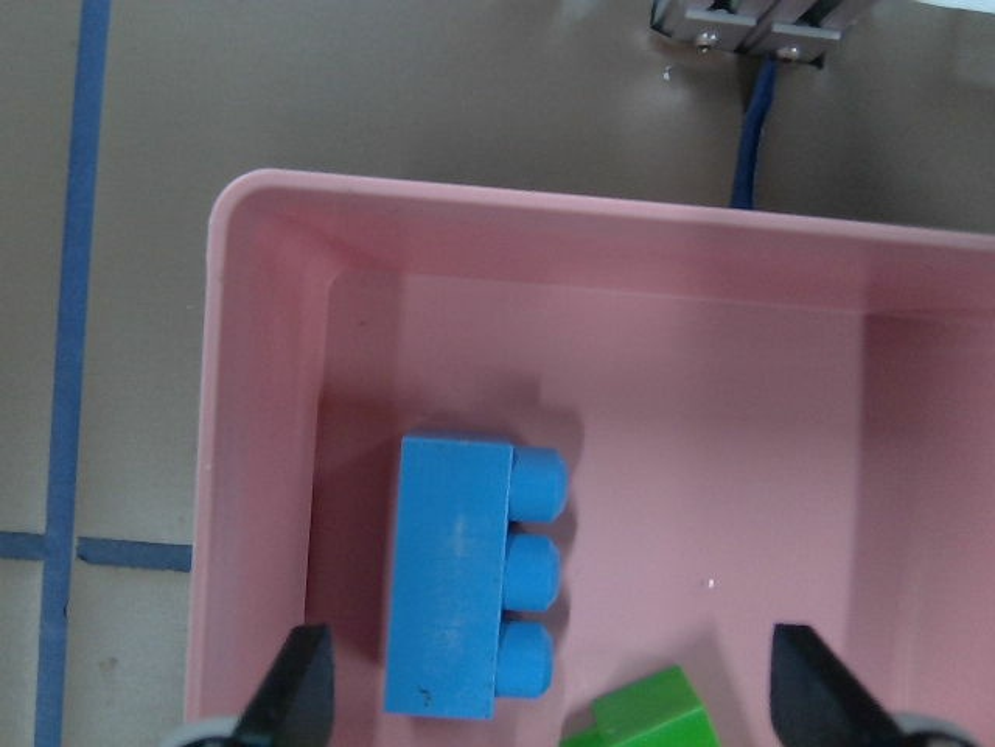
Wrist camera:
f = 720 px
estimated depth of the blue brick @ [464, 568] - 265 mm
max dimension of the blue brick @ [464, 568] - 102 mm
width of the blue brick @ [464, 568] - 62 mm
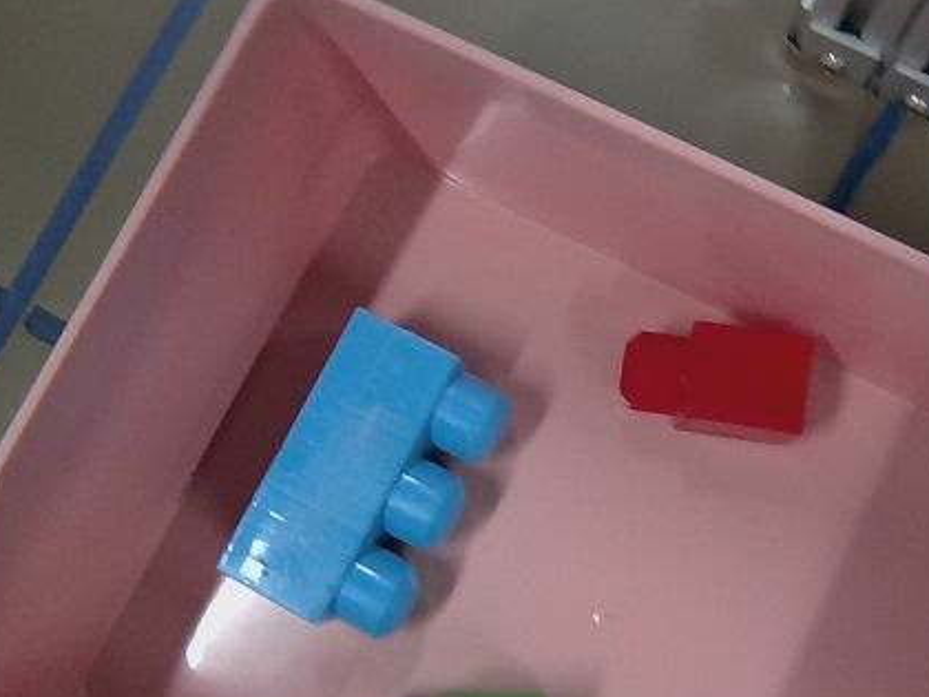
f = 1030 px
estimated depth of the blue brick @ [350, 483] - 335 mm
